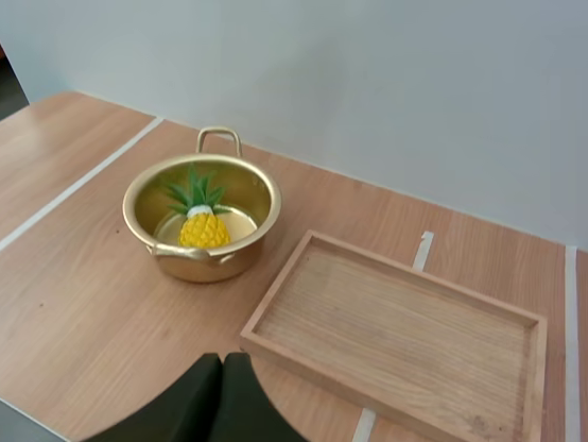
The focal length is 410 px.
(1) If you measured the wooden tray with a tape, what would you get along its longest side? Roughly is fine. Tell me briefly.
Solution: 260 mm end to end.
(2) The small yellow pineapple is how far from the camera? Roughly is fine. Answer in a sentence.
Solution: Its depth is about 438 mm.
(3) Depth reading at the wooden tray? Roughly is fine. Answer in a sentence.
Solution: The wooden tray sits about 399 mm away.
